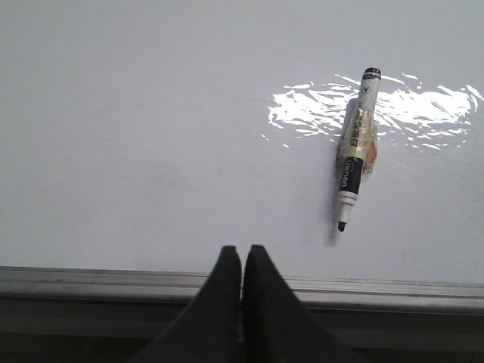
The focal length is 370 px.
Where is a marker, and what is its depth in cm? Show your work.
Pixel: (358, 143)
Edges: (340, 148), (376, 150)
Span in the image = √((376 − 340)² + (150 − 148)²) = 36 px
Real span ≈ 3.0 cm
Depth = focal length × real span / span in the image = 370 × 3.0 / 36 = 30.8 cm
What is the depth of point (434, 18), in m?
0.363
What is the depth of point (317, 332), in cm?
7.1
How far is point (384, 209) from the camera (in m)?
0.303
